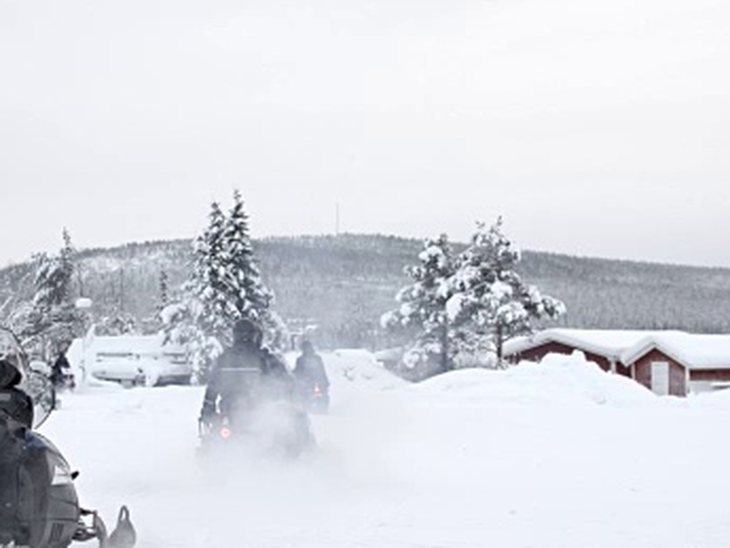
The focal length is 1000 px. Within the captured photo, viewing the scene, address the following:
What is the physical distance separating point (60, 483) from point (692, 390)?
5498 cm

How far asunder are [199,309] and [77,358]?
14663 mm

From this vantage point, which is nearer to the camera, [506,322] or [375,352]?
[506,322]

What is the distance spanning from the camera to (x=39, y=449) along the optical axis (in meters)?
6.32

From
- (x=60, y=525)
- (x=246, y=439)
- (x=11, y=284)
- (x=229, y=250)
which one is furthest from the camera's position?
(x=11, y=284)

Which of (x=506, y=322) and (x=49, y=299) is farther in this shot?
(x=49, y=299)

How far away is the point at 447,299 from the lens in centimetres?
5713

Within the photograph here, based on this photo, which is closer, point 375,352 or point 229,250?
point 229,250

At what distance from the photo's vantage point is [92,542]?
768 centimetres

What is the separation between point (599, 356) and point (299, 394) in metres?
53.4

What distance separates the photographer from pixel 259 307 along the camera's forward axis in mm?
54529

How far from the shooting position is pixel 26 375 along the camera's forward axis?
21.5 ft

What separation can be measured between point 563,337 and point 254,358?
52227 mm

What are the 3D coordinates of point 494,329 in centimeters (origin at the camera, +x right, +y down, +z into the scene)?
(704, 303, 5550)

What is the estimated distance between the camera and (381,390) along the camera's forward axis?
30.9 metres

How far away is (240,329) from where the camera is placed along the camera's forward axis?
12.0 m

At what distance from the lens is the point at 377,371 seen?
41448 mm

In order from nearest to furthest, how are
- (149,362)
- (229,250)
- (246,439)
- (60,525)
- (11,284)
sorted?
(60,525) < (246,439) < (229,250) < (149,362) < (11,284)

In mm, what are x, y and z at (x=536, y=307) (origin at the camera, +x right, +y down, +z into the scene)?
(9536, 1904, 56749)

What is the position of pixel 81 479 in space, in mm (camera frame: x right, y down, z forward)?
(-3239, 2348, 11231)

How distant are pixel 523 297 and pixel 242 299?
15.8 metres

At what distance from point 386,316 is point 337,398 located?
3611 cm

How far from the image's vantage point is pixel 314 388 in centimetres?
1704
